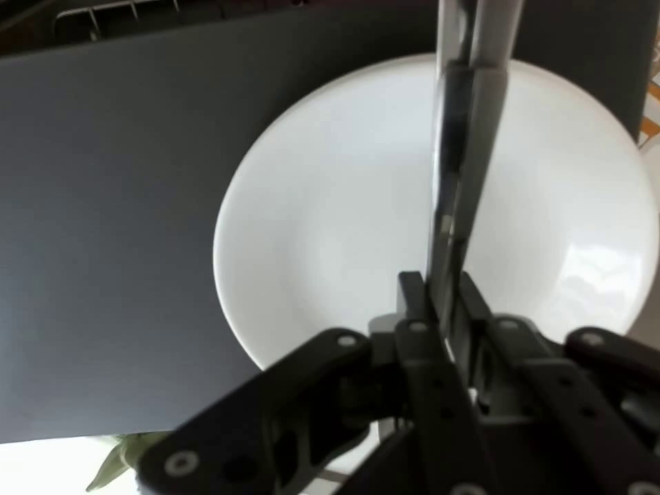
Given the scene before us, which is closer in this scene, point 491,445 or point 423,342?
point 491,445

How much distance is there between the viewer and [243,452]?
87 mm

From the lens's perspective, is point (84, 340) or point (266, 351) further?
point (84, 340)

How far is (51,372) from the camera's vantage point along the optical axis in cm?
26.7

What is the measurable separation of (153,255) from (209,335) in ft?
0.160

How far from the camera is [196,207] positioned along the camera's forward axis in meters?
0.208

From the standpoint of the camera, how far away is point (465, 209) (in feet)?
0.424

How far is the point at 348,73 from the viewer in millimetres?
175

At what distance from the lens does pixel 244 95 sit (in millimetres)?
182

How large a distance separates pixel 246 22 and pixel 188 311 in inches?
5.19

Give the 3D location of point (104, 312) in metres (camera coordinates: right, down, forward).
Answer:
(-0.107, 0.031, 0.243)

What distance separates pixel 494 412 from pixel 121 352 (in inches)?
7.79

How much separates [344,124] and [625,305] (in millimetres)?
121

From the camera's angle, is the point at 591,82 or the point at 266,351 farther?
the point at 266,351

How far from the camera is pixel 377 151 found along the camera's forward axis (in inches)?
6.89

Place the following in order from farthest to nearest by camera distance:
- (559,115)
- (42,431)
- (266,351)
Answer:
(42,431), (266,351), (559,115)

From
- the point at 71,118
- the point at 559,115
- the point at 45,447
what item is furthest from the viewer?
the point at 45,447

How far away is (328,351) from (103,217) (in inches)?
5.58

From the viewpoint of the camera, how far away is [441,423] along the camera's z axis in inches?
3.38

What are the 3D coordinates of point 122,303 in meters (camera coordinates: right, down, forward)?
(-0.097, 0.026, 0.239)

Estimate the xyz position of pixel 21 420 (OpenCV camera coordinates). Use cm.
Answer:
(-17.4, 9.8, 29.0)

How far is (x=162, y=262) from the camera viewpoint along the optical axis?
0.737ft

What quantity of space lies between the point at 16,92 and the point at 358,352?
16.2 centimetres
